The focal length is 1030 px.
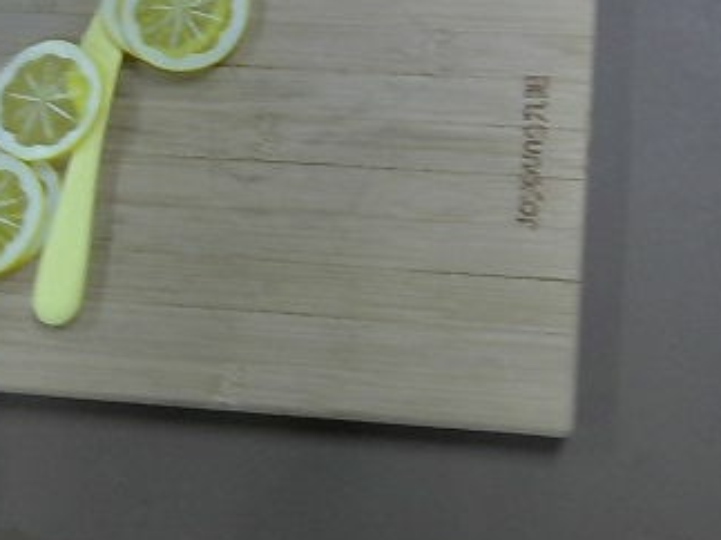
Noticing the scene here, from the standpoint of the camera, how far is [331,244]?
17.65 inches

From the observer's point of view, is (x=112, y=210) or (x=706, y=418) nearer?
(x=706, y=418)

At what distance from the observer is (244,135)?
0.463m

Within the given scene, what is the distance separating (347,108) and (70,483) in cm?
20.3

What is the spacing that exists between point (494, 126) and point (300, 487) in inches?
6.96

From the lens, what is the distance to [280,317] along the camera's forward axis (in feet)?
1.460

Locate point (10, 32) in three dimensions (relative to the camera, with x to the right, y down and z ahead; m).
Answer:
(-0.165, -0.113, 0.488)

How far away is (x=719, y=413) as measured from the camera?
42.8 cm

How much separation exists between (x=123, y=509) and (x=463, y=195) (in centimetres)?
19.9

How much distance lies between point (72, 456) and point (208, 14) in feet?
0.675

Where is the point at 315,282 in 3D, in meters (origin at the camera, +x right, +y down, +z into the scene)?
(-0.019, 0.005, 0.446)

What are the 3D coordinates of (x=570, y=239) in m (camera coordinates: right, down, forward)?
(0.089, -0.013, 0.434)

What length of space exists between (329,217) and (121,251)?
93mm

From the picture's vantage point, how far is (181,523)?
44.9cm

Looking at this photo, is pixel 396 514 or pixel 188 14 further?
pixel 188 14

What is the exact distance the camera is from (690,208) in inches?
17.57

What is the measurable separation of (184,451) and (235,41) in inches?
7.23

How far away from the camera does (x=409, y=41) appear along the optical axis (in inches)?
18.19

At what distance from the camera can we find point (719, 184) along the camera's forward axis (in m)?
0.446

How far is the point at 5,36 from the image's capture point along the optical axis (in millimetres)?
488
